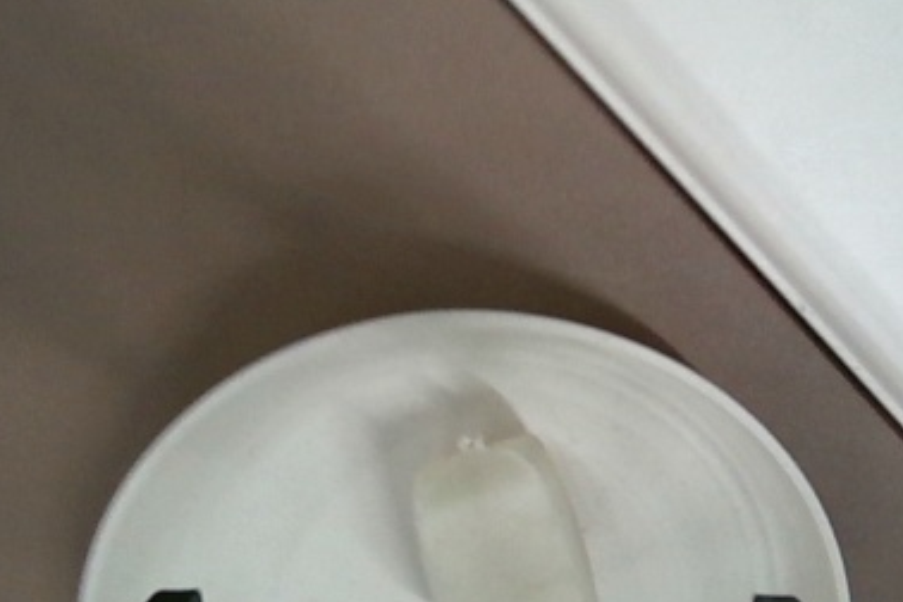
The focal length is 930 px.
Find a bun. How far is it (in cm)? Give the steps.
Position in the image: (512, 579)
Opposite edges: (431, 595), (585, 544)
Apparent size = √((585 - 431)² + (595 - 544)²) = 162 px
Actual size ≈ 4.1 cm
Distance = focal length · actual size / apparent size = 930 · 4.1 / 162 = 23.5 cm
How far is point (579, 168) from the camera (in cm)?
22.7
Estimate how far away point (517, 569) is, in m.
0.222
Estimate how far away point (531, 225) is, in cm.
23.1
